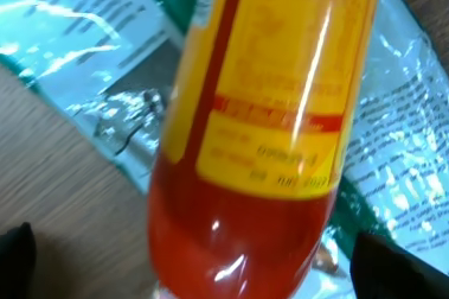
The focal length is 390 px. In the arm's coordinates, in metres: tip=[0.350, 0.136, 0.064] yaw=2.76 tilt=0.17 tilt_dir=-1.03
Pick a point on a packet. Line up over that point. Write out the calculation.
Packet: at (431, 191)
Going straight down, the gripper lands at: (196, 226)
Error right in the picture ≈ 0.085 m
Error up in the picture ≈ -0.015 m (measured in the arm's xy plane; from this camera angle, the point appears above the landing spot)
Picture right, in the arm's axes = (cos(yaw), sin(yaw)) = (cos(2.76), sin(2.76)) = (-0.928, 0.372)
Picture up, in the arm's axes = (-sin(yaw), cos(yaw)) = (-0.372, -0.928)
Move = error right * picture right + error up * picture up = 0.085 * (-0.928, 0.372) + (-0.015) * (-0.372, -0.928) = (-0.073, 0.046) m
Target = tip + move = (0.350, 0.136) + (-0.073, 0.046) = (0.277, 0.182) m
Length of the move = sqrt((-0.073)^2 + 0.046^2) = 0.086 m
Lined up before the move (within 0.02 m)? 0.086 >= 0.02, so no
